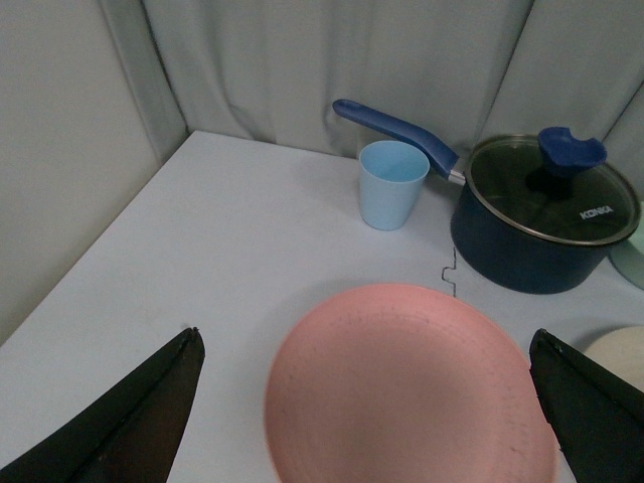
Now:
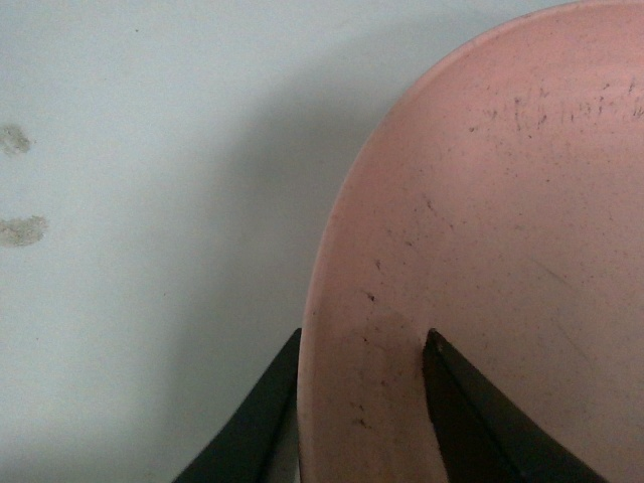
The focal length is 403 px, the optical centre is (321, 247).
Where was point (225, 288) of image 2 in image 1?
[244, 376]
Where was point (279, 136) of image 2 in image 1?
[265, 326]
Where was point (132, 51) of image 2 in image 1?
[218, 297]
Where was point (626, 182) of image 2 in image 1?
[379, 342]
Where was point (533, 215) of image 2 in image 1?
[344, 353]
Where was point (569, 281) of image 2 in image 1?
[352, 374]
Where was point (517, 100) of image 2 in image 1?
[340, 315]
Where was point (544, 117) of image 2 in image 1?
[351, 320]
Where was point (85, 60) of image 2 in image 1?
[202, 300]
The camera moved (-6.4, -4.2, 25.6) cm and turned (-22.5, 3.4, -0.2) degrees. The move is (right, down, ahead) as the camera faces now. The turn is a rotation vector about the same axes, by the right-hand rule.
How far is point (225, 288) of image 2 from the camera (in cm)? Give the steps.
Same point in image 1: (244, 376)
Lens distortion: small
Without the rotation = (244, 376) rotated by (22.5, -3.4, 0.2) degrees = (222, 214)
Disparity in y = 214 − 288 = -74 px
Pixels from centre = 214 − 247 = -33 px
Depth = (focal length × move down − pixels from centre × move ahead) / disparity = (403 × (-4.2) − (-33) × 25.6) / (-74) = (-1692.6 − (-844.8)) / (-74) = -847.8 / (-74) = 11.5 cm
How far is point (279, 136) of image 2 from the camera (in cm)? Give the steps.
Same point in image 1: (265, 326)
Lens distortion: small
Without the rotation = (265, 326) rotated by (22.5, -3.4, 0.2) degrees = (240, 165)
Disparity in x = 240 − 279 = -39 px
Pixels from centre = 240 − 321 = -81 px
Depth = (focal length × move right − pixels from centre × move ahead) / disparity = (403 × (-6.4) − (-81) × 25.6) / (-39) = (-2579.2 − (-2073.6)) / (-39) = -505.6 / (-39) = 13.0 cm
